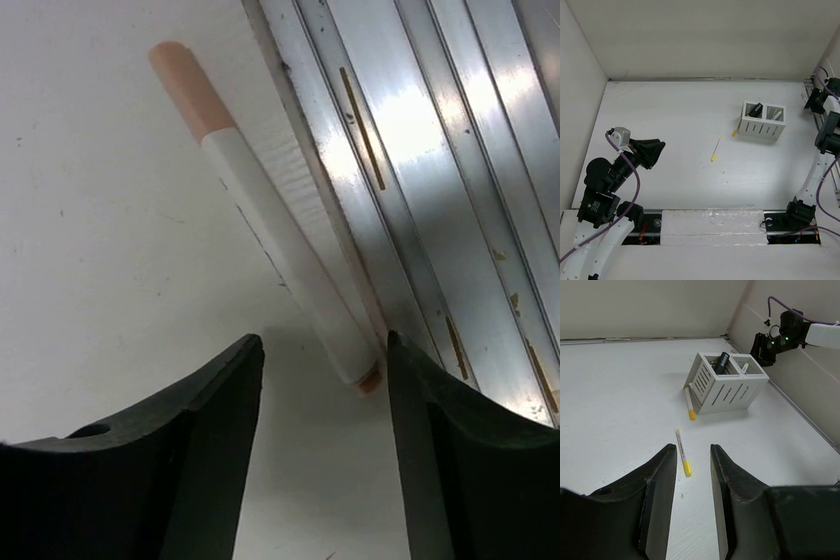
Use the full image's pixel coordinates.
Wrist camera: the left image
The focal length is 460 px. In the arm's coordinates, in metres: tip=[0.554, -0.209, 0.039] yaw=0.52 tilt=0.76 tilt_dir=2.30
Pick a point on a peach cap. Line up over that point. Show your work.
Peach cap: at (192, 90)
Going straight down, the gripper lands at: (328, 337)
Error right in the picture ≈ -0.040 m
Error up in the picture ≈ 0.081 m
Picture right, in the arm's axes = (cos(yaw), sin(yaw)) = (cos(0.52), sin(0.52)) = (0.868, 0.497)
Picture up, in the arm's axes = (-sin(yaw), cos(yaw)) = (-0.497, 0.868)
Move = error right × picture right + error up × picture up = -0.040 × (0.868, 0.497) + 0.081 × (-0.497, 0.868) = (-0.075, 0.050) m
Goal = tip + move = (0.554, -0.209) + (-0.075, 0.050) = (0.479, -0.159) m
Distance to move = √((-0.075)² + 0.050²) = 0.090 m
Already lined up (within 0.02 m)? 0.090 ≥ 0.02, so no
